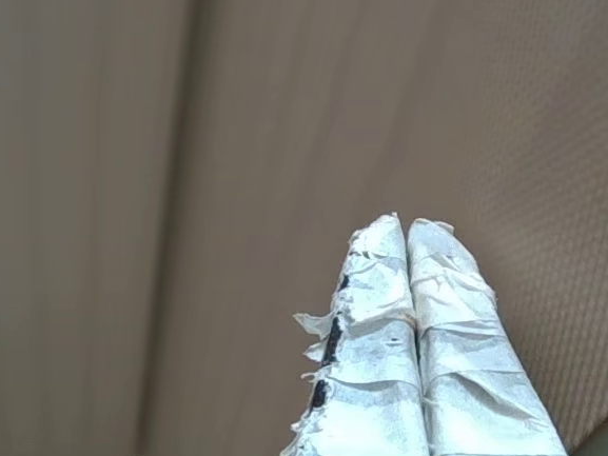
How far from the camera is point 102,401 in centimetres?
74.9

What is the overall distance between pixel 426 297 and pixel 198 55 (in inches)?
15.41

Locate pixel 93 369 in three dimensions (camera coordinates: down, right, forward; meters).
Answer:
(0.146, -0.214, 0.706)

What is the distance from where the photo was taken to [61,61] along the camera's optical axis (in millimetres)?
465

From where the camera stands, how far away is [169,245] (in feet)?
1.933

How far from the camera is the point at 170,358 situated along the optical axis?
2.134 feet

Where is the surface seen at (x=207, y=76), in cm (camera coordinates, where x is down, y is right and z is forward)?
(-10.1, -6.3, 47.2)

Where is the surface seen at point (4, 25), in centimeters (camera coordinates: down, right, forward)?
(-12.4, -18.4, 44.5)

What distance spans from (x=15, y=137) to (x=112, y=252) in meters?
0.130

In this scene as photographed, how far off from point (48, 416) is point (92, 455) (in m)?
0.092

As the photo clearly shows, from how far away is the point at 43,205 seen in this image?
550 millimetres

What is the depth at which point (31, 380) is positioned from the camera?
2.339 feet

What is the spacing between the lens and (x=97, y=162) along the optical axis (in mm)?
526

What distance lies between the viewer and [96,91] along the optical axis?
1.584ft

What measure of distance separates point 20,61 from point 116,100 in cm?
6.3

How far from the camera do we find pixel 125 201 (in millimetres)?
555

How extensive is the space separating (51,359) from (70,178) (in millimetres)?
242
